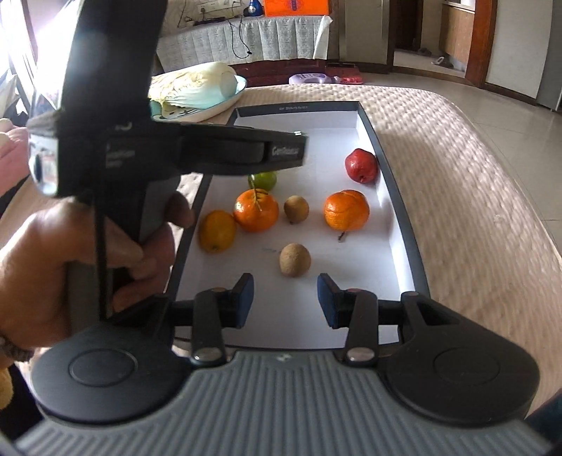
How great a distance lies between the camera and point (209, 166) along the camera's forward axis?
9.9 centimetres

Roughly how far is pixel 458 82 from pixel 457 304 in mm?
2595

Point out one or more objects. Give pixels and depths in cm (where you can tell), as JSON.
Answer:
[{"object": "green fruit", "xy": [263, 179]}, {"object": "yellow lemon", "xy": [217, 232], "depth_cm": 20.8}, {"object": "shallow box", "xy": [400, 225], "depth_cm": 19.3}, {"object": "red fruit", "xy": [361, 165], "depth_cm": 24.9}]

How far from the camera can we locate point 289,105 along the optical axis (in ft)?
1.078

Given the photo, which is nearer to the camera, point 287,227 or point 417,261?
point 417,261

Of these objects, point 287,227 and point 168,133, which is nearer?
point 168,133

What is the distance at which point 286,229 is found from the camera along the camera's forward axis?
0.236 meters

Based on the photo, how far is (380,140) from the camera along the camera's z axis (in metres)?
0.326

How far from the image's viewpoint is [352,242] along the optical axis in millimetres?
220

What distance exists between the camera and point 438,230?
220 mm

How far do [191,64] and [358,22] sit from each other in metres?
1.274

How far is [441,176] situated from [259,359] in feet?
0.981

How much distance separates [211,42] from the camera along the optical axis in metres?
1.405

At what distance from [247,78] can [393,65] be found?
47.09 inches

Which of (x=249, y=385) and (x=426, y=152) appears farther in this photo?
(x=426, y=152)

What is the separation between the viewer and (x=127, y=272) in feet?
0.357

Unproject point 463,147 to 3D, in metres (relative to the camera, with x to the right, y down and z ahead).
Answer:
(0.258, -0.098, 0.304)

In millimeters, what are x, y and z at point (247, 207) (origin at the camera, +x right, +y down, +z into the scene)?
(-32, -6, 216)
